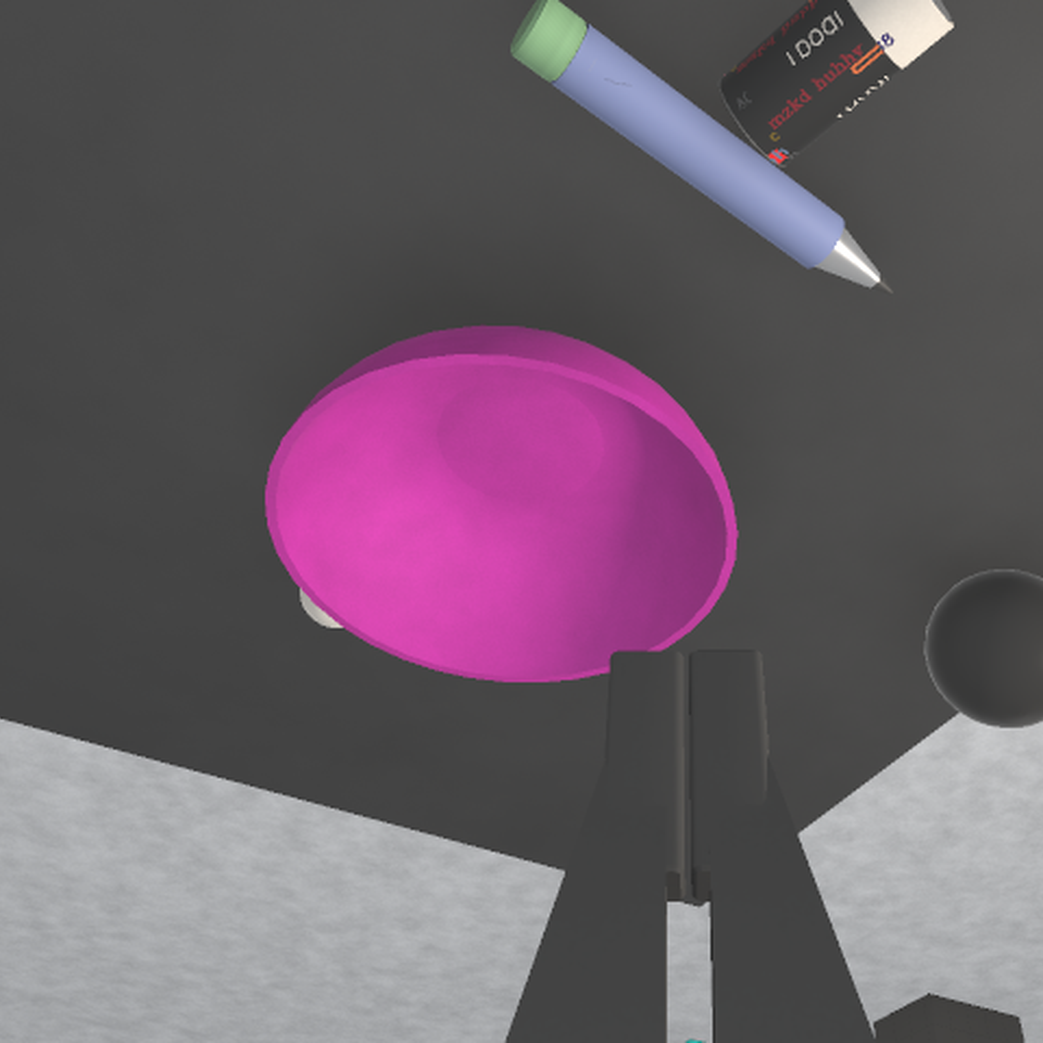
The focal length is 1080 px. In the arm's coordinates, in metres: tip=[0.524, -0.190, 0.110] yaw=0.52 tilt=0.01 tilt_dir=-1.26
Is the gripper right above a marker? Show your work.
Marker: at (687, 142)
Going straight down, the gripper lands at: (681, 112)
Gap right in the image ~ 0.002 m
Gap up in the image ~ -0.006 m
Image right, in the arm's axes = (cos(yaw), sin(yaw)) = (cos(0.52), sin(0.52)) = (0.868, 0.497)
Image up, in the arm's axes = (-sin(yaw), cos(yaw)) = (-0.497, 0.868)
Move = gap right * image right + gap up * image up = 0.002 * (0.868, 0.497) + (-0.006) * (-0.497, 0.868) = (0.005, -0.004) m
Target = tip + move = (0.524, -0.190) + (0.005, -0.004) = (0.529, -0.194) m
Length of the move = sqrt(0.005**2 + (-0.004)**2) = 0.006 m
Lined up (within 0.02 m)? 0.006 < 0.02, so yes
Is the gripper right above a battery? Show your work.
Battery: at (824, 68)
Going straight down, the gripper lands at: (681, 112)
Gap right in the image ~ 0.033 m
Gap up in the image ~ 0.016 m
Image right, in the arm's axes = (cos(yaw), sin(yaw)) = (cos(0.52), sin(0.52)) = (0.868, 0.497)
Image up, in the arm's axes = (-sin(yaw), cos(yaw)) = (-0.497, 0.868)
Move = gap right * image right + gap up * image up = 0.033 * (0.868, 0.497) + 0.016 * (-0.497, 0.868) = (0.021, 0.030) m
Target = tip + move = (0.524, -0.190) + (0.021, 0.030) = (0.545, -0.160) m
Length of the move = sqrt(0.021**2 + 0.030**2) = 0.037 m
Lined up (within 0.02 m)? 0.037 >= 0.02, so no
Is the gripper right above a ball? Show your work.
Ball: at (1007, 648)
Going straight down, the gripper lands at: (681, 112)
Gap right in the image ~ 0.109 m
Gap up in the image ~ -0.171 m
Image right, in the arm's axes = (cos(yaw), sin(yaw)) = (cos(0.52), sin(0.52)) = (0.868, 0.497)
Image up, in the arm's axes = (-sin(yaw), cos(yaw)) = (-0.497, 0.868)
Move = gap right * image right + gap up * image up = 0.109 * (0.868, 0.497) + (-0.171) * (-0.497, 0.868) = (0.180, -0.094) m
Target = tip + move = (0.524, -0.190) + (0.180, -0.094) = (0.704, -0.284) m
Length of the move = sqrt(0.180**2 + (-0.094)**2) = 0.203 m
Lined up (within 0.02 m)? 0.203 >= 0.02, so no
